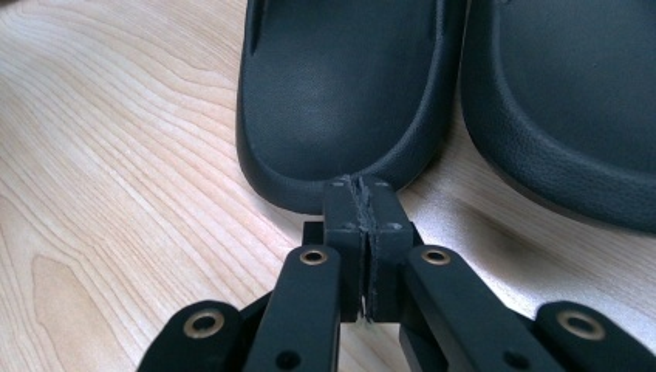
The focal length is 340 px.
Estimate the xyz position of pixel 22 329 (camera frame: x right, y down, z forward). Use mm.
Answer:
(-133, 63, 146)

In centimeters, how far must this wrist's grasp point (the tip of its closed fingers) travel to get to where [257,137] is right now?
4.1

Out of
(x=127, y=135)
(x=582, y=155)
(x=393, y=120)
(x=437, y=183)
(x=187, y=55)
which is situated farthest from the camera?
(x=187, y=55)

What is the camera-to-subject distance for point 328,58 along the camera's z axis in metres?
0.12

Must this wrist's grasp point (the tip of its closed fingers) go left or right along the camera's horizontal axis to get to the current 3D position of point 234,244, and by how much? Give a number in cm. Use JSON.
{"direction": "left", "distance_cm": 4.8}

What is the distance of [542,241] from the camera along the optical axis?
0.11m

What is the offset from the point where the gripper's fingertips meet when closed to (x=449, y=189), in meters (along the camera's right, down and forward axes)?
(0.039, -0.005, 0.018)

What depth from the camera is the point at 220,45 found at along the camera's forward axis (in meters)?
0.20

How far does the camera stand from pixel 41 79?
23.3cm

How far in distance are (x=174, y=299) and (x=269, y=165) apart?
0.244 feet

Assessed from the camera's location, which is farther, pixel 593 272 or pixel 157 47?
pixel 157 47

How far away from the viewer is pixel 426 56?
0.10 m

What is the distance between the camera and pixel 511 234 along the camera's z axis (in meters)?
0.12

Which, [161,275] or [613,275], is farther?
[161,275]

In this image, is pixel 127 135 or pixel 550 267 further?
pixel 127 135

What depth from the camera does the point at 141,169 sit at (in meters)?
0.17

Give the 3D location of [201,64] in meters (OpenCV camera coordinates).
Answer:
(-0.075, -0.072, 0.200)

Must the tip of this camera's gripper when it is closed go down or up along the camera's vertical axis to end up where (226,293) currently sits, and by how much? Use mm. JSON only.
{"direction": "down", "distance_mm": 36}

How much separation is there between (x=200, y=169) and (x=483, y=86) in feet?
0.43

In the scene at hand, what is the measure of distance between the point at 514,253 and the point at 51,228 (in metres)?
0.21

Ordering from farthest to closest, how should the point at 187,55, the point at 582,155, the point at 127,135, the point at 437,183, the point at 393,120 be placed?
the point at 187,55, the point at 127,135, the point at 437,183, the point at 393,120, the point at 582,155

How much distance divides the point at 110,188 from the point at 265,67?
0.10 metres

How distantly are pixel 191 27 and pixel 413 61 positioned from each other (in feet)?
0.59

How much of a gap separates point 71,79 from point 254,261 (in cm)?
19.6

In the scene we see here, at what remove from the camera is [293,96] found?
0.12 m

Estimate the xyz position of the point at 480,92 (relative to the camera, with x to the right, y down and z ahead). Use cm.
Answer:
(3.7, -2.2, 8.1)

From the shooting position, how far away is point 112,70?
219mm
